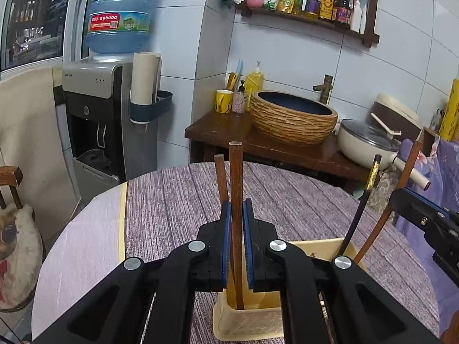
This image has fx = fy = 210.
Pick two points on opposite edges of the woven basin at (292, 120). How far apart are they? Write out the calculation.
Real size: about 34.2 cm
Edges: (249, 107), (332, 131)
Size in pixels = sqrt((332 - 249)^2 + (131 - 107)^2) = 86 px
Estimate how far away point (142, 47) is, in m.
0.67
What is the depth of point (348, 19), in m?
0.74
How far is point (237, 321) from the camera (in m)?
0.13
